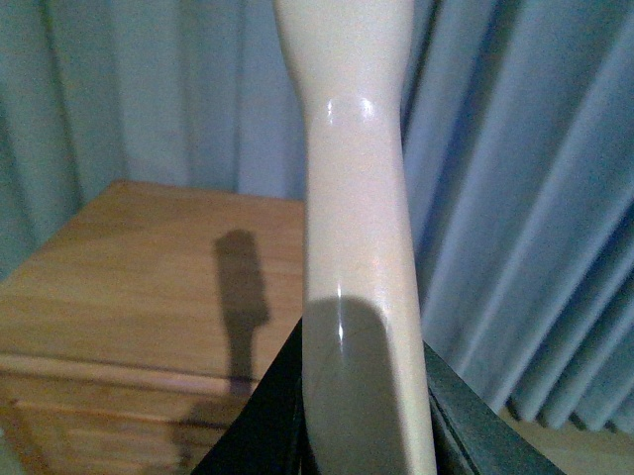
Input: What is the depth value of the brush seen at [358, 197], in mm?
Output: 81mm
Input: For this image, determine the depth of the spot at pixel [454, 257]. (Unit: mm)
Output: 724mm
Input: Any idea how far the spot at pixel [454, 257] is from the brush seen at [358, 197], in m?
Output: 0.688m
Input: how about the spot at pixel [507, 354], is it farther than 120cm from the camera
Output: no
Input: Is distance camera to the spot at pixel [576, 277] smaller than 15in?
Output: no
